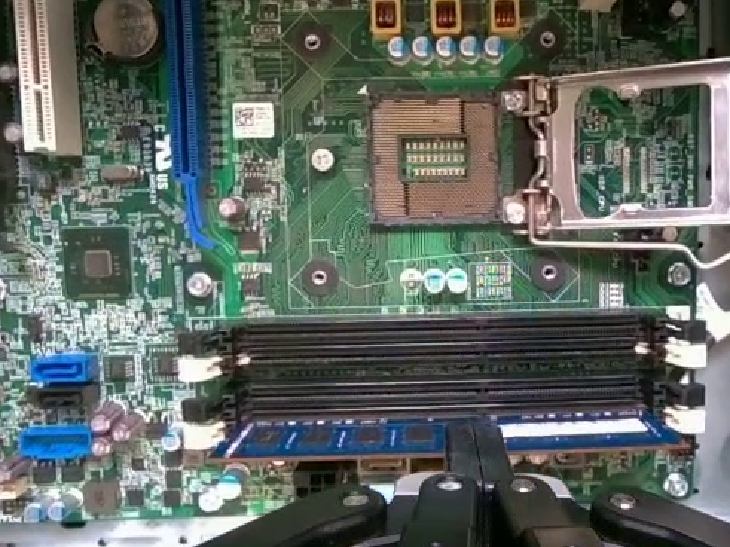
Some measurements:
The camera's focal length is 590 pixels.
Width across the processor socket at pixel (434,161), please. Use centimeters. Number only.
4.0
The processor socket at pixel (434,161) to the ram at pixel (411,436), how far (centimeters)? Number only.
8.7
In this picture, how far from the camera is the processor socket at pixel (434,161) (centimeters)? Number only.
18.9
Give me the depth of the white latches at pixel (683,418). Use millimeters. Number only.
180
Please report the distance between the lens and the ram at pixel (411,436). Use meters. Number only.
0.180
